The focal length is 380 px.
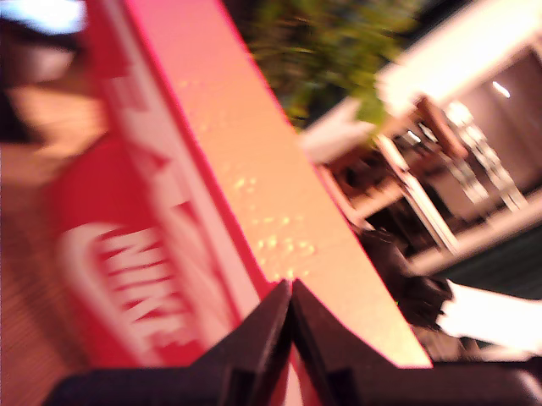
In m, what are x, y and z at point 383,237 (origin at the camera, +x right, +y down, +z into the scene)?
(0.138, 0.036, 0.515)

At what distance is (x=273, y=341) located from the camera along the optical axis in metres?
0.092

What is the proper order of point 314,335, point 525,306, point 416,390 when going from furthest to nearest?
point 525,306 → point 314,335 → point 416,390

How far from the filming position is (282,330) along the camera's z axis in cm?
10.5

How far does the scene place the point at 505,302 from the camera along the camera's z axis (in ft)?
1.702

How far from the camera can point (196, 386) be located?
55mm

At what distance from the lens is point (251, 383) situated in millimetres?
71

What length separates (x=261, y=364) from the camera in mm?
81

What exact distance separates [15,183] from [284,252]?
0.912 feet

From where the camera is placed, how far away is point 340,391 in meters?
0.064

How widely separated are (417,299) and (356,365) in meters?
0.475

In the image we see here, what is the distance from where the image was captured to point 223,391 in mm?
54

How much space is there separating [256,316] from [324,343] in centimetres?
2.2

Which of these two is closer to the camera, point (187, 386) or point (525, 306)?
point (187, 386)

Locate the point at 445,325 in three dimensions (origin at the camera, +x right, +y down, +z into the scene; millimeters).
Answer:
(226, 157, 528)

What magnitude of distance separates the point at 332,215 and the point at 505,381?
4.39 inches

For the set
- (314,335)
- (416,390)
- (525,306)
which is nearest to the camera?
(416,390)

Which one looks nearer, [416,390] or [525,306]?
[416,390]

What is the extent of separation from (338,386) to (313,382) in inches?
1.11

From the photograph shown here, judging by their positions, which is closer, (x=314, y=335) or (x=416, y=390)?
(x=416, y=390)

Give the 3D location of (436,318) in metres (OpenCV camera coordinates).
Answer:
(0.211, 0.146, 0.522)

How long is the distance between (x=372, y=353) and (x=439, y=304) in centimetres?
47.8

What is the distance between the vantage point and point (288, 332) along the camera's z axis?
0.115 meters
